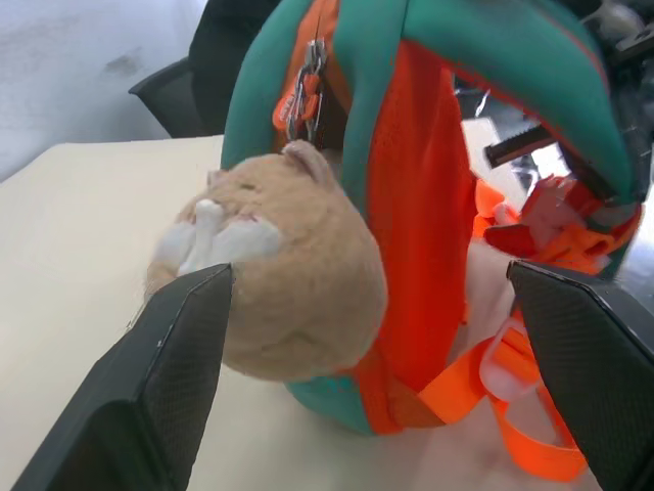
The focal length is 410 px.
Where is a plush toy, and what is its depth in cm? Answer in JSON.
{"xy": [276, 217], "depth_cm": 10.8}
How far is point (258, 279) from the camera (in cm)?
10.0
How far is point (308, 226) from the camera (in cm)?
10.8
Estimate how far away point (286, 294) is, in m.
0.101
